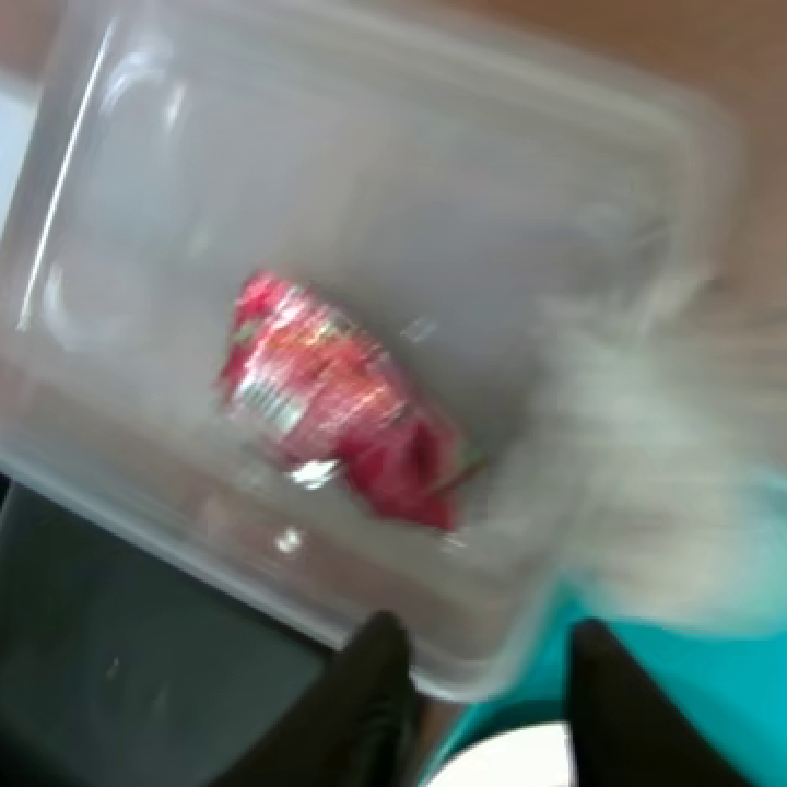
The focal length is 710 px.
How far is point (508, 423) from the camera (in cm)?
30.8
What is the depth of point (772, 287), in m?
0.283
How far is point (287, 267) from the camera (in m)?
0.331
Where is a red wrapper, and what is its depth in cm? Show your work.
Pixel: (320, 396)
Edge pixels: (234, 325), (453, 507)
Size in pixels = √((453 - 234)² + (507 - 325)²) = 285 px
Physical size ≈ 12.5 cm
Depth = focal length × physical size / size in pixels = 710 × 12.5 / 285 = 31.1 cm
